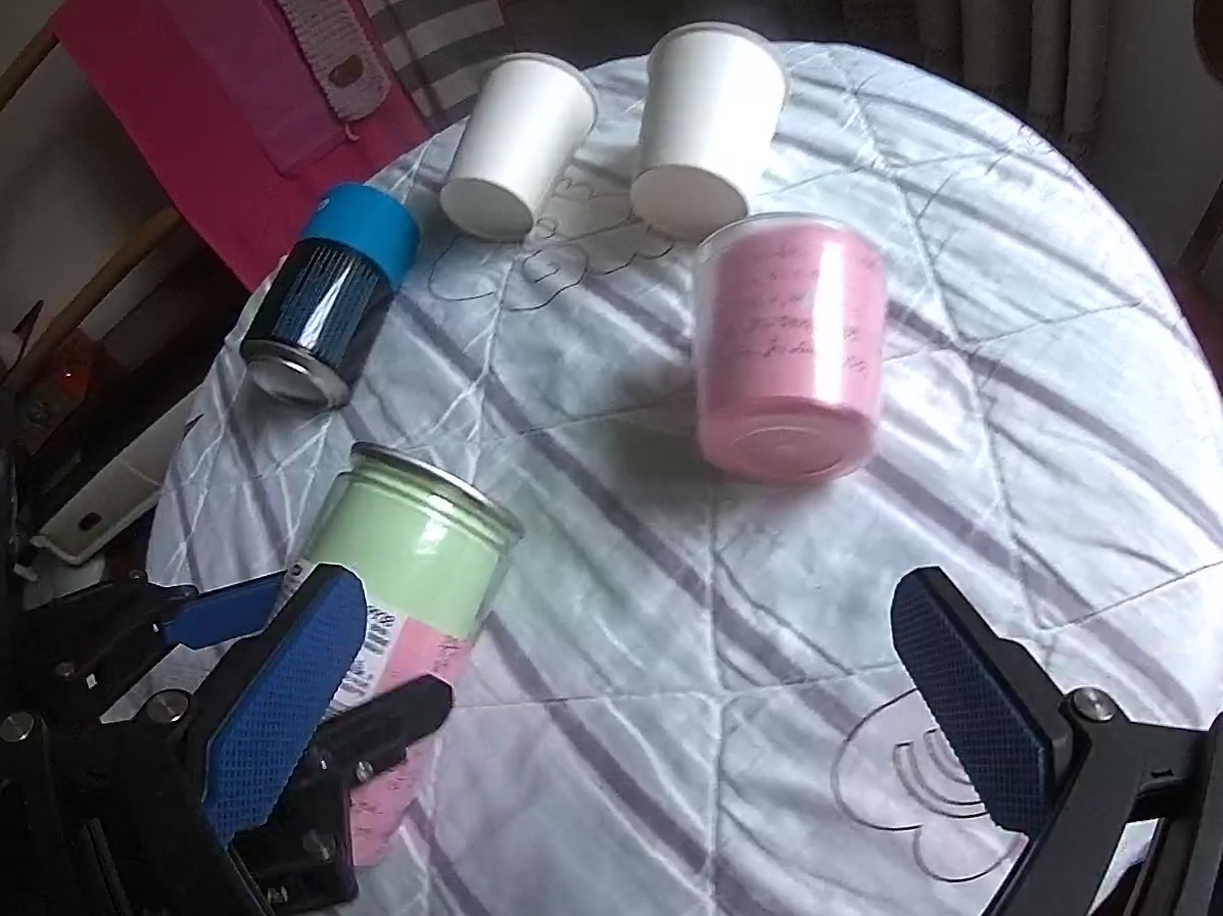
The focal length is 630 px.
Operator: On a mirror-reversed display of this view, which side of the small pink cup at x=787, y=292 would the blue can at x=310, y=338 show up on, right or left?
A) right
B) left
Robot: A)
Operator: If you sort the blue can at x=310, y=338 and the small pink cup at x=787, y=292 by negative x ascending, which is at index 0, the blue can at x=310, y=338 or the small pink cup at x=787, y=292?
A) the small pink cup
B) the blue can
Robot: A)
